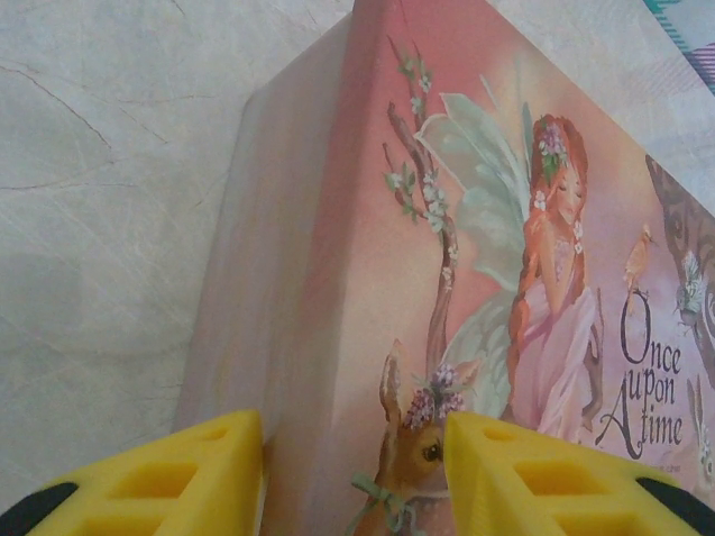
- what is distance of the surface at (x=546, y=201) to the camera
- 12.8 cm
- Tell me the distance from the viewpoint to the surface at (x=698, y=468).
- 19.5 cm
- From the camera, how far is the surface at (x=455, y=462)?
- 8.5 cm
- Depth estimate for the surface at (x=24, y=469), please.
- 11.9 cm
